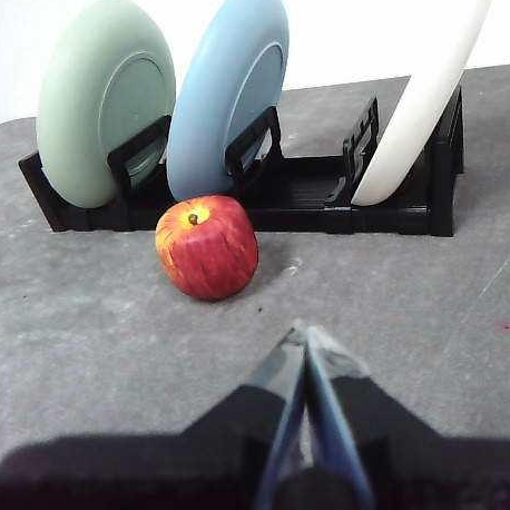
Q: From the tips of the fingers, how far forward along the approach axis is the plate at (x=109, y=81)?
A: Close to 31.8 centimeters.
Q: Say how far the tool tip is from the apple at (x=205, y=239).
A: About 21.1 centimeters.
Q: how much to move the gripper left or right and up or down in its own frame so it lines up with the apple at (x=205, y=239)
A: Go 6.7 centimeters to the left and 4.7 centimeters down.
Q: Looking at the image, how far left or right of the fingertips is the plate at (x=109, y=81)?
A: Maybe 16.1 centimeters to the left.
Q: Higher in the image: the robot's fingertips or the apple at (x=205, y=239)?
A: The apple at (x=205, y=239) is higher in the image.
